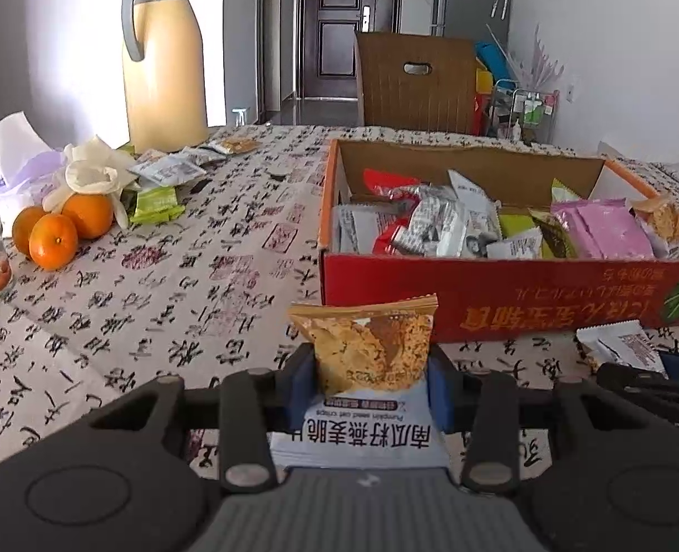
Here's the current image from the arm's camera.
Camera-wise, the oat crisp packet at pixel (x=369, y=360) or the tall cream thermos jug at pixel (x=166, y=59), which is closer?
oat crisp packet
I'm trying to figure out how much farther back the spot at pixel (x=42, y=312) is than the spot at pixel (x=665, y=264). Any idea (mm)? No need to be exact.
58
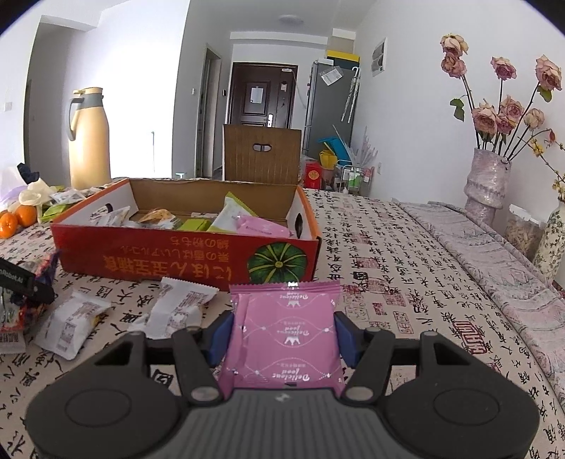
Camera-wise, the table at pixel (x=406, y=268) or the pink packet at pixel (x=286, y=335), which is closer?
pink packet
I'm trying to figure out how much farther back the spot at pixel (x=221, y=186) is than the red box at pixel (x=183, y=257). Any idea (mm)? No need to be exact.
191
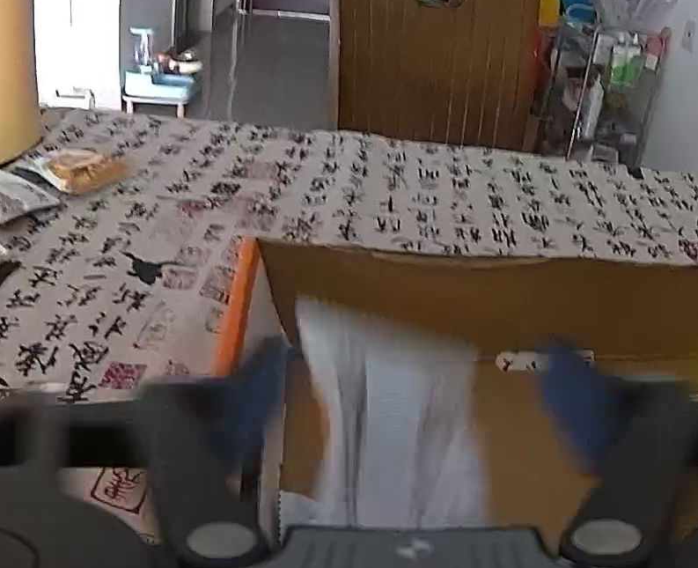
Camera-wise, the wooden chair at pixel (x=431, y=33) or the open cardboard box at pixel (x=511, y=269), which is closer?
open cardboard box
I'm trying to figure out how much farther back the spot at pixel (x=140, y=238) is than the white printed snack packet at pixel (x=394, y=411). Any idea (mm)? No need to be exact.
299
